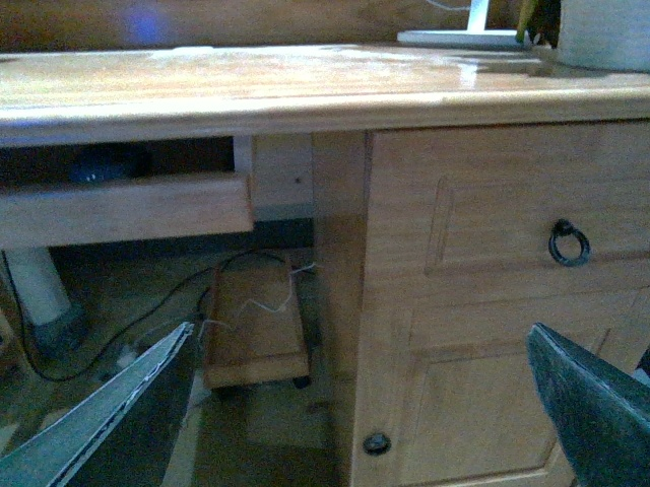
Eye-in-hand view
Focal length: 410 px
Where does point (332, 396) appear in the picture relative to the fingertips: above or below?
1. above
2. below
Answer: 2
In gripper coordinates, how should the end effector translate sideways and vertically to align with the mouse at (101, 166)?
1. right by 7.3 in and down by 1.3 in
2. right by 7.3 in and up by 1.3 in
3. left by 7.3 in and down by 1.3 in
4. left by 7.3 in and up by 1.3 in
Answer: 3
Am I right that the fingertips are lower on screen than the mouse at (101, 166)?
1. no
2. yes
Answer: 2
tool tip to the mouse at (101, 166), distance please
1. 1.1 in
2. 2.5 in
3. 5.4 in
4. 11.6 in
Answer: 4
